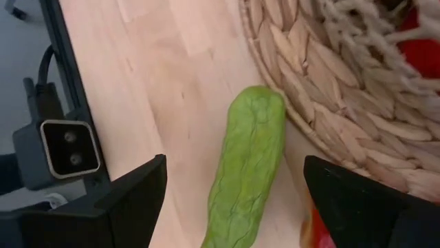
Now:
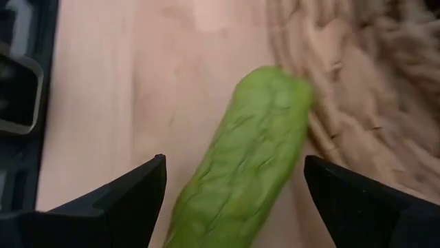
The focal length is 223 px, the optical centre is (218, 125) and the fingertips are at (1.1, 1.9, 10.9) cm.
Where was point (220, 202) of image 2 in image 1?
[236, 193]
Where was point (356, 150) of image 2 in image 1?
[327, 131]
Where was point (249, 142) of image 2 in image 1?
[246, 151]
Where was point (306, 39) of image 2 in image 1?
[277, 45]
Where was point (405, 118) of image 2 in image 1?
[363, 94]
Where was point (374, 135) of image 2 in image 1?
[340, 114]
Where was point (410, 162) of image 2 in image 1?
[370, 129]
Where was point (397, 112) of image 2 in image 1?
[356, 91]
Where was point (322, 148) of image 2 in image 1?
[304, 132]
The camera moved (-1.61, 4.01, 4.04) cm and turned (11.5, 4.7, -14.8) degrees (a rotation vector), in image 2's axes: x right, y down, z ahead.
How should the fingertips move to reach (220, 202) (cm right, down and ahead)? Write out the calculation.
Same point in image 1: (236, 193)
Lens distortion: small
Without the rotation = (236, 193) rotated by (-11.5, -4.7, 14.8) degrees = (193, 246)
Shift in y = 246 - 202 = 44 px
Pixels from centre = 246 - 125 = 121 px
Depth = (focal length * move down - pixels from centre * move ahead) / shift = (223 * 4.01 - 121 * 4.04) / 44 = (894.23 - 488.84) / 44 = 405.39 / 44 = 9.2 cm
Right of the camera = (x - centre x) * depth / focal length = (220 - 218) * 9.2 / 223 = 0.1 cm
Down from the camera = (y - centre y) * depth / focal length = (202 - 125) * 9.2 / 223 = 3.2 cm
Offset = (right, down, depth) - fingertips = (0.1, 3.2, 9.2) - (1.1, 1.9, 10.9) = (-1.0, 1.3, -1.7) cm
Between the fingers? yes
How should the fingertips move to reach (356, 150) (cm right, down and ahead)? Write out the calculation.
Same point in image 1: (327, 131)
Lens distortion: small
Without the rotation = (327, 131) rotated by (-11.5, -4.7, 14.8) degrees = (298, 201)
Shift in x = 298 - 356 = -58 px
Pixels from centre = 298 - 218 = 80 px
Depth = (focal length * move right - pixels from centre * move ahead) / shift = (223 * (-1.61) - 80 * 4.04) / (-58) = (-359.03 - 323.2) / (-58) = -682.23 / (-58) = 11.8 cm
Right of the camera = (x - centre x) * depth / focal length = (356 - 218) * 11.8 / 223 = 7.3 cm
Down from the camera = (y - centre y) * depth / focal length = (150 - 125) * 11.8 / 223 = 1.3 cm
Offset = (right, down, depth) - fingertips = (7.3, 1.3, 11.8) - (1.1, 1.9, 10.9) = (6.2, -0.6, 0.9) cm
Between the fingers? no
